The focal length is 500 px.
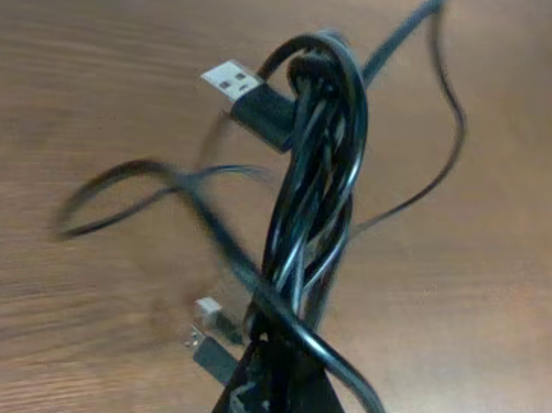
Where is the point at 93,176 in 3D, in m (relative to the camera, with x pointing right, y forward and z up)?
(-0.107, 0.292, 0.017)

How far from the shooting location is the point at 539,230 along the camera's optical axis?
17.70 inches

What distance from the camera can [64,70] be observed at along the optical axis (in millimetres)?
303

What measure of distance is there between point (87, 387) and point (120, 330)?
33 millimetres

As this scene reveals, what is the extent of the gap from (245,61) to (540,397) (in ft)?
1.15

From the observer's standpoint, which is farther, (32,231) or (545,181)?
(545,181)

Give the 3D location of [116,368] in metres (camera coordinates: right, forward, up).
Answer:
(-0.085, 0.268, -0.087)

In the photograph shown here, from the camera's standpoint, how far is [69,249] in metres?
0.28

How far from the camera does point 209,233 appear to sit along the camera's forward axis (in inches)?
12.36

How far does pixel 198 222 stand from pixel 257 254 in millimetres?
44

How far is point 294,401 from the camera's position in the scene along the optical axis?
2.80 inches

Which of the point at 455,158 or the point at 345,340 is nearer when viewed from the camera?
the point at 345,340

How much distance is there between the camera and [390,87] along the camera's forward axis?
0.42 metres

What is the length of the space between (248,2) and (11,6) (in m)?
0.17

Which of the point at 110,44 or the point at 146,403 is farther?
the point at 110,44

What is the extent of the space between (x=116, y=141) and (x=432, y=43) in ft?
1.04

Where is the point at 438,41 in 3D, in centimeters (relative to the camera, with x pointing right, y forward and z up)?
(15.7, 46.7, 15.9)

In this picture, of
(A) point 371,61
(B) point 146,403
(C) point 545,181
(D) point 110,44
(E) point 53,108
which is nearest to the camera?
(B) point 146,403

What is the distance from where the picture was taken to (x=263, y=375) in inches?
3.08

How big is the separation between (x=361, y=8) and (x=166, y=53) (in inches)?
7.62

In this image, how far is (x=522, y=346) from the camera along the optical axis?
0.40 m

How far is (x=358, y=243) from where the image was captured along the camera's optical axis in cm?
35.8

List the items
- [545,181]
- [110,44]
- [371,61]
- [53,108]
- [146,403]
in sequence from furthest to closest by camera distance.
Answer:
[545,181], [371,61], [110,44], [53,108], [146,403]
